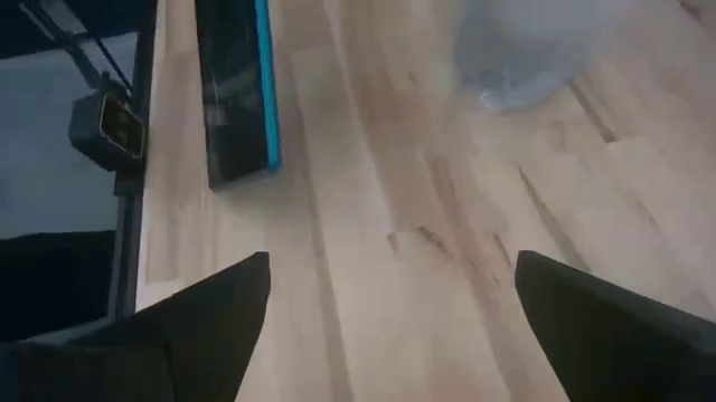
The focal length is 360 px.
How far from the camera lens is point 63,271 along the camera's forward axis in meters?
0.623

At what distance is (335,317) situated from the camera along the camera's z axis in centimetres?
23.4

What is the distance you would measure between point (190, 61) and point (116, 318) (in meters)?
0.249

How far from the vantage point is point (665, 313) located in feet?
0.222

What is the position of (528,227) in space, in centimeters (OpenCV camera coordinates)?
(11.5, 1.7, 24.7)

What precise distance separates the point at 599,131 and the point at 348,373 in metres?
0.254

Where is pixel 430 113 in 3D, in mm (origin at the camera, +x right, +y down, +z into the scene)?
(58, -74, 299)

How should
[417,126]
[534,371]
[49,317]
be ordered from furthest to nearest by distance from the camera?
[49,317] → [417,126] → [534,371]

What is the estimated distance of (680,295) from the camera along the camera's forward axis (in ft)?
0.717

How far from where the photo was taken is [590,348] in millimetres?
77

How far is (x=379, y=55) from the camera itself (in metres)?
0.336

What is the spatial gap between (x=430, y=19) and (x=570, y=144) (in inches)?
7.06

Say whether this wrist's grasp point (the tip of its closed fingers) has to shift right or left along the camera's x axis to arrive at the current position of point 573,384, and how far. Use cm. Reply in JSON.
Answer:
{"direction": "right", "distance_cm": 3.8}

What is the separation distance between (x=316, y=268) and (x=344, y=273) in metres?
0.020

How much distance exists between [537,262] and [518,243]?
0.159 metres

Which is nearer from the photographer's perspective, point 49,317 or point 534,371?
point 534,371

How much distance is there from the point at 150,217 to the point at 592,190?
33.2cm

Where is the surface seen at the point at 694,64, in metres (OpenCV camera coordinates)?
(0.271, -0.113, 0.292)

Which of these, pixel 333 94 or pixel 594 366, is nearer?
pixel 594 366

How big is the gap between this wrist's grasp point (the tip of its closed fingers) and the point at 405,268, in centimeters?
13.8

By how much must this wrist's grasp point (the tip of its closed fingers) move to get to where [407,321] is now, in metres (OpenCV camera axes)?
(0.019, 0.056, 0.119)

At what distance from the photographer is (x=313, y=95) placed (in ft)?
1.058

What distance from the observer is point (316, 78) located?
1.087 ft

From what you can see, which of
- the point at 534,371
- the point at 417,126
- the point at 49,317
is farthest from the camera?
the point at 49,317

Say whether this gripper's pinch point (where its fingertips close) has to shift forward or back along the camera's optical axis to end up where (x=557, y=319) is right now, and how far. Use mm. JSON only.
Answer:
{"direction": "back", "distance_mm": 22}

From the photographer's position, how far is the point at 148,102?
0.342 metres

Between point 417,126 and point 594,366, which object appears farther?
point 417,126
